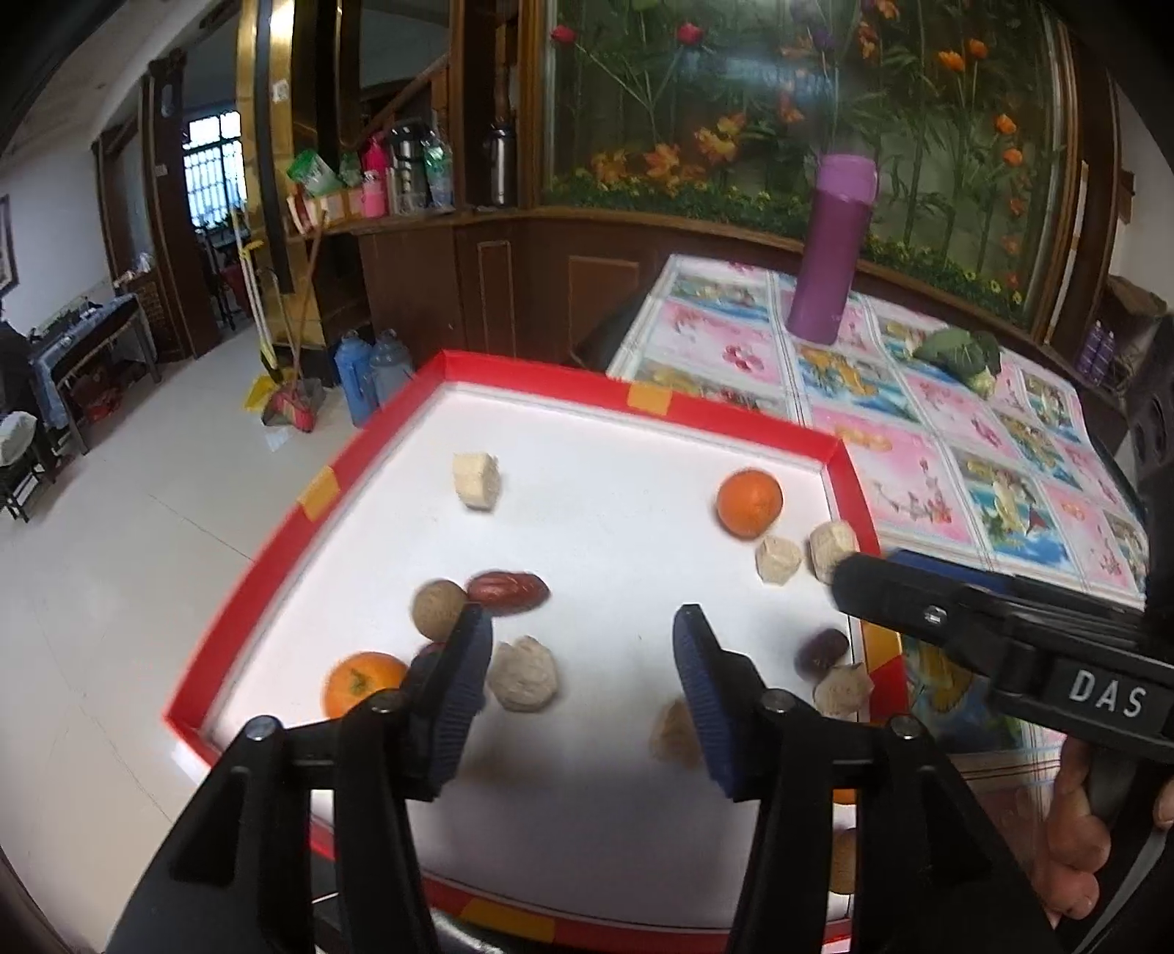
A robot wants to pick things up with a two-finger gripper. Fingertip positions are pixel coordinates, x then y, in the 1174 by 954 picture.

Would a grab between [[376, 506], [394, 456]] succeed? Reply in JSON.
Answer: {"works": false, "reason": "misses"}

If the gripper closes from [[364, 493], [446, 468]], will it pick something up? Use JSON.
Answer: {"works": false, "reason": "misses"}

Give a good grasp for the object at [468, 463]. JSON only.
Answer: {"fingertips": [[436, 490], [519, 497]]}

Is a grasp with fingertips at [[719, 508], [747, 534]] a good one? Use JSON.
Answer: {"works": false, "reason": "too_narrow"}

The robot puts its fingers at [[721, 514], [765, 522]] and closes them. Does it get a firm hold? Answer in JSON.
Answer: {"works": false, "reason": "too_narrow"}

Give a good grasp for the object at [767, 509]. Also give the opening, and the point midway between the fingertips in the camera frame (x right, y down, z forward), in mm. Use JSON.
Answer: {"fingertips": [[698, 495], [787, 533]], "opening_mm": 49, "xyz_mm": [80, 9, 215]}

